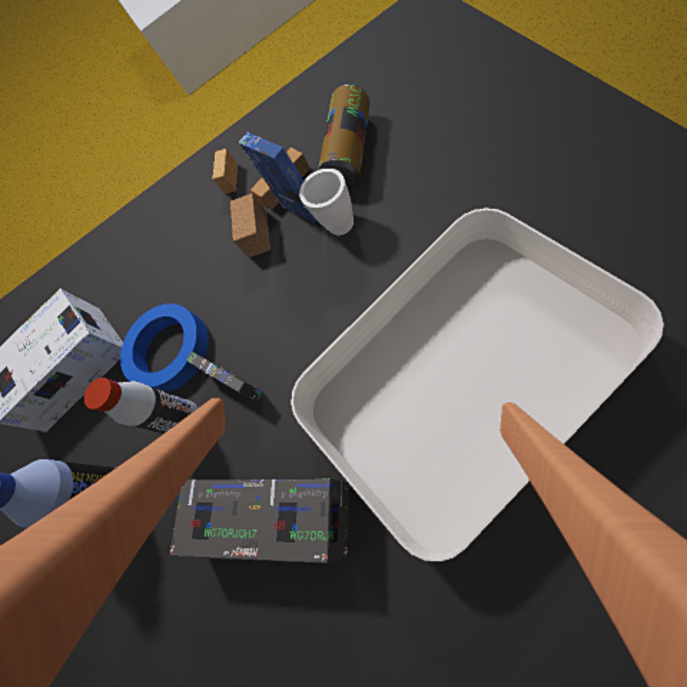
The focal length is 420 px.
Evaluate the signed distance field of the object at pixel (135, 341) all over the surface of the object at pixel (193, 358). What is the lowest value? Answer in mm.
13
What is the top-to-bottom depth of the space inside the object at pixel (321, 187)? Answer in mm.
63
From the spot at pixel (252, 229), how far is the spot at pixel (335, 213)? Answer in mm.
114
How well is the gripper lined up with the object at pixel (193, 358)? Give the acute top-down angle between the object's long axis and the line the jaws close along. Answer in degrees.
29
